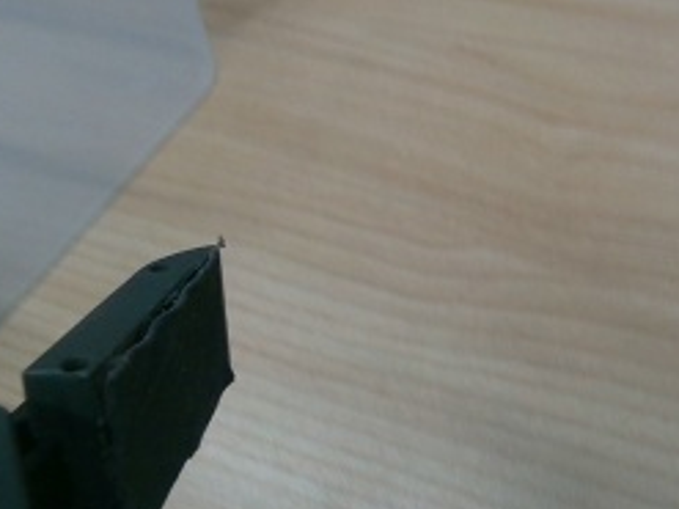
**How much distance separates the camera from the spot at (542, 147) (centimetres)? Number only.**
19.4

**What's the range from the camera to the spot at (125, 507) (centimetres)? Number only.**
7.1

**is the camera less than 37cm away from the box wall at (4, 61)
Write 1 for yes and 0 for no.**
1

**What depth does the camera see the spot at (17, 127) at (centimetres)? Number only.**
17.0

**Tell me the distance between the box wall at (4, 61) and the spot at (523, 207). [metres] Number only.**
0.147

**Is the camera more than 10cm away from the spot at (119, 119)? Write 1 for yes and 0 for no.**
1

